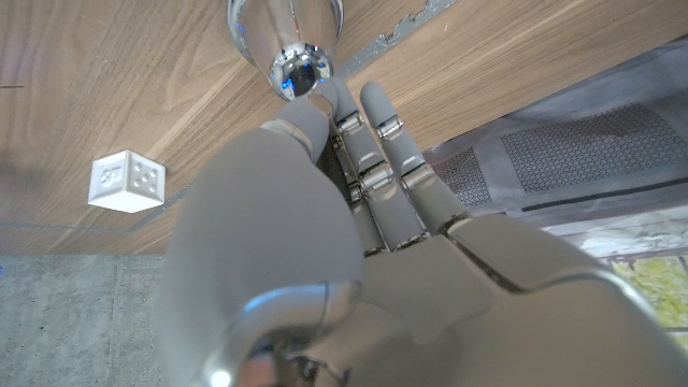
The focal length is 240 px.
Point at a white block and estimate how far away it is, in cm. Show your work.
Pixel: (127, 180)
Edge pixels: (124, 211), (132, 151)
Apparent size = √((132 - 124)² + (211 - 151)²) = 61 px
True size ≈ 7.3 cm
Distance from the camera = focal length · true size / apparent size = 240 · 7.3 / 61 = 28.7 cm
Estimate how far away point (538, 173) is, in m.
0.331
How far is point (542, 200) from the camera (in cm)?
31.6
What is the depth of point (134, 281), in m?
0.727
